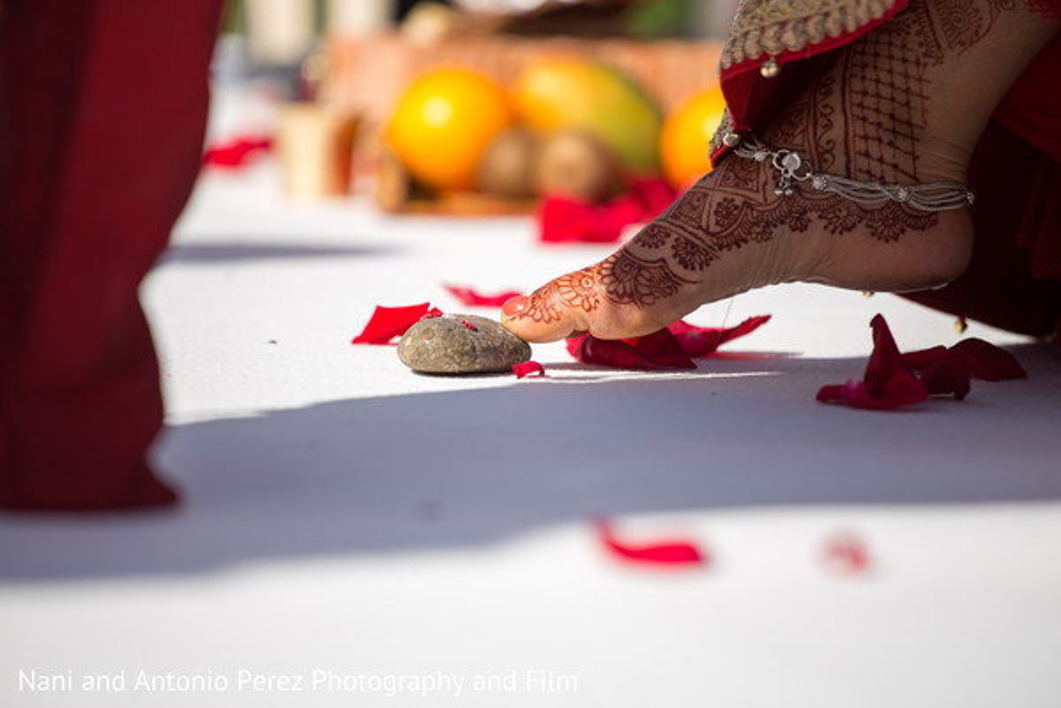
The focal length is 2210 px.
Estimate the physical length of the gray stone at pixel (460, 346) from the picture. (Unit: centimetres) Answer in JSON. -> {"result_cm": 5.1}
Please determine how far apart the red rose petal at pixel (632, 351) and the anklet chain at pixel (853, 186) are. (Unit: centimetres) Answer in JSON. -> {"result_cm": 11.2}
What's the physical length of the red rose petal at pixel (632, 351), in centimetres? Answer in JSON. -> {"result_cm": 5.2}
